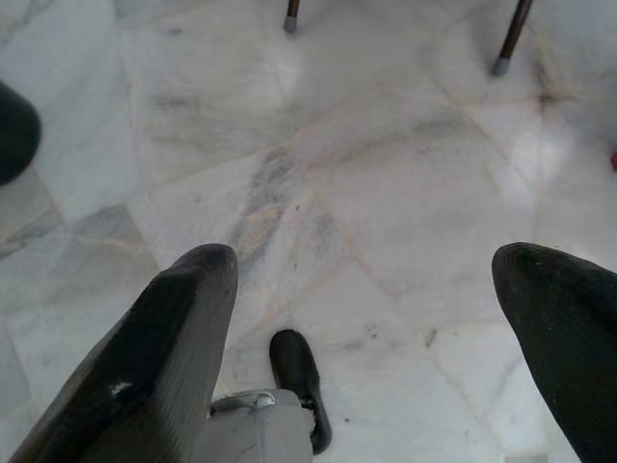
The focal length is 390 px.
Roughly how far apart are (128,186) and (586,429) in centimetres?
82.4

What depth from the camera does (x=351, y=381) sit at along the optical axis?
0.64 meters

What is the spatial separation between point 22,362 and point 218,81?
665mm

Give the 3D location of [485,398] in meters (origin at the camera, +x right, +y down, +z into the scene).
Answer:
(0.280, 0.267, 0.615)

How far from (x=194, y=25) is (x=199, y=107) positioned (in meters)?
0.21

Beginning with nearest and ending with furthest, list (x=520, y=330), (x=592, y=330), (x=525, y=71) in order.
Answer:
(x=592, y=330)
(x=520, y=330)
(x=525, y=71)

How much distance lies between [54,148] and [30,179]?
8.4cm

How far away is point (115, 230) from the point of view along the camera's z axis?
762mm

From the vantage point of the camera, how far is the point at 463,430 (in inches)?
24.04

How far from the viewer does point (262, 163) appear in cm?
73.5

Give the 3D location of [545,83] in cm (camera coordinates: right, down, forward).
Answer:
(43.1, -26.5, 70.7)

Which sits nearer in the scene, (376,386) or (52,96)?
(376,386)

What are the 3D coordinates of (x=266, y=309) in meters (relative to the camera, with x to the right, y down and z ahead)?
(-0.072, 0.139, 0.682)

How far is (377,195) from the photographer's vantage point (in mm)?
695

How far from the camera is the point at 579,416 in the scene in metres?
0.07

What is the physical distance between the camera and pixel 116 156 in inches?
31.46

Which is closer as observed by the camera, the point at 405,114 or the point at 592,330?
the point at 592,330

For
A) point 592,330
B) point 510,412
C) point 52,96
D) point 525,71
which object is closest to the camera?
point 592,330

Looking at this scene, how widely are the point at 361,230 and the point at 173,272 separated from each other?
0.62m

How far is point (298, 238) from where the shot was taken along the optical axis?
69.6cm

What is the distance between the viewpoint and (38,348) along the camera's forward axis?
74.7 cm

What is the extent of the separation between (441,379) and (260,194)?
43.9 centimetres
